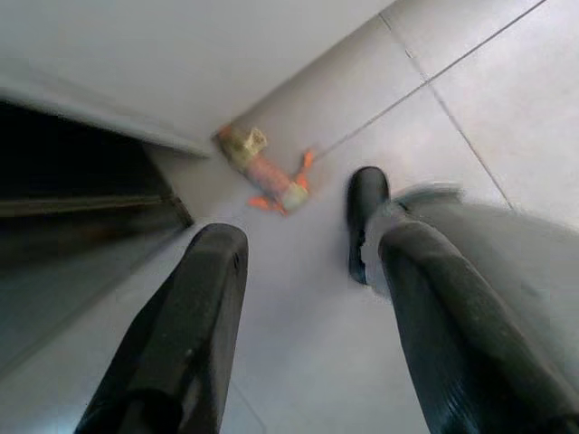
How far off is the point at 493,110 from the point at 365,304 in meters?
0.371

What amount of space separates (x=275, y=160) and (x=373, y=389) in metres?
0.424

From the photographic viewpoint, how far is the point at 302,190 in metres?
0.611

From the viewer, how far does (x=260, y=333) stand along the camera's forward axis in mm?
637

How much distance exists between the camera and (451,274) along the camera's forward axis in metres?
0.072

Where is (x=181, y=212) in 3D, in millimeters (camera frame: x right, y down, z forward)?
(-186, -9, 633)

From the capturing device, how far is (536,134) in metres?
0.577

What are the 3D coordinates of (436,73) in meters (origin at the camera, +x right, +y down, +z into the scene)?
(0.230, -0.228, 0.583)

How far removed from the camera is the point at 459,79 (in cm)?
57.9

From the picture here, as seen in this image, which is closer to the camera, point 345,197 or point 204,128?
point 204,128

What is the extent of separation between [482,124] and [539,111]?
0.283ft

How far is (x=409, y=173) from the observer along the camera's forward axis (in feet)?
1.973

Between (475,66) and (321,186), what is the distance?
30.3 centimetres

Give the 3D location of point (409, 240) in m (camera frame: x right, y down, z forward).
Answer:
(0.029, 0.006, 0.089)

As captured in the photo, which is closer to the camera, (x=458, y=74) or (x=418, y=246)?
(x=418, y=246)

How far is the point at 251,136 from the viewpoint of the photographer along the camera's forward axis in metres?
0.605

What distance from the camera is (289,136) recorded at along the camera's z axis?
0.605m

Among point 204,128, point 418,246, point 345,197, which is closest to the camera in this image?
point 418,246

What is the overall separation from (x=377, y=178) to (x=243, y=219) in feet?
0.750

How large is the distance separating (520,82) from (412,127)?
17.5cm

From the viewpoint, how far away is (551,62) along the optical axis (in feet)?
1.855

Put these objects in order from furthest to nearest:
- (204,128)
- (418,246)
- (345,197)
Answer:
(345,197), (204,128), (418,246)

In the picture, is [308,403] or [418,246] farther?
[308,403]
